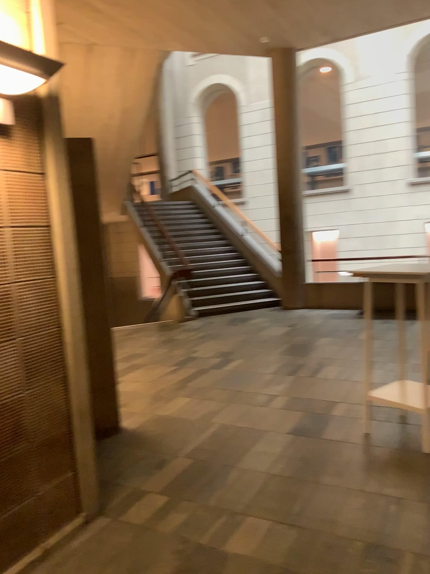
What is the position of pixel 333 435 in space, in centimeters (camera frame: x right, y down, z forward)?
(84, 107, 340)

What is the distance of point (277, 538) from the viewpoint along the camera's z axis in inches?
90.3

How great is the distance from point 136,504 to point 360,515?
1.21 m

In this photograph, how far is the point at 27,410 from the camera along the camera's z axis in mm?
2215

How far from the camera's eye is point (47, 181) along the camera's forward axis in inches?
91.9

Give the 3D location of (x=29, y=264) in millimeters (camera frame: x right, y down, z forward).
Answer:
(-880, -98, 2242)

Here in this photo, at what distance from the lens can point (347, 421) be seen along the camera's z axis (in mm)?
3615

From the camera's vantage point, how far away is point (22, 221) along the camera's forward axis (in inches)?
87.0

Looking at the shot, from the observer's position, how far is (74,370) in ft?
8.03

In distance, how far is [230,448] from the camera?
330 centimetres

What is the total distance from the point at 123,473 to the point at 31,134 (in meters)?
2.08

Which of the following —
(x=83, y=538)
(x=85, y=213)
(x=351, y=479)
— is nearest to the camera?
(x=83, y=538)

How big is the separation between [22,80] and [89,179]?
5.29ft

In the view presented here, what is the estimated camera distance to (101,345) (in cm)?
368

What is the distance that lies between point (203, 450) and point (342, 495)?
1.02 meters

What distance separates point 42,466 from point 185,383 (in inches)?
102

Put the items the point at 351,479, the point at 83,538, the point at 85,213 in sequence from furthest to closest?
the point at 85,213, the point at 351,479, the point at 83,538

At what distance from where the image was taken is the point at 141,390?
470 cm

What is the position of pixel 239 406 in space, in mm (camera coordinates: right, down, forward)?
(205, 1037, 4098)

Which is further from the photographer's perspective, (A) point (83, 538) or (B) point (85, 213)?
(B) point (85, 213)

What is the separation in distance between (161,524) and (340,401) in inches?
81.9
